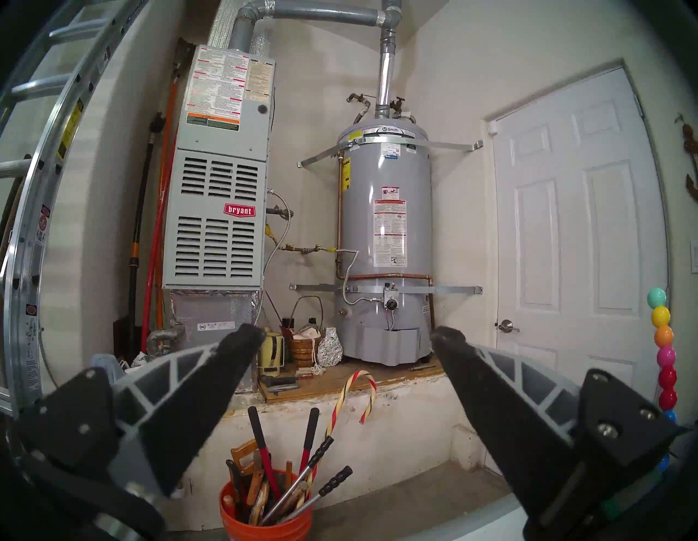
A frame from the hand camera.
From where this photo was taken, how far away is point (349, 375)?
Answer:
1.334 m
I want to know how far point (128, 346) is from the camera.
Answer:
1.070 m
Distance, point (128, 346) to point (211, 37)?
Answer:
1.561 m
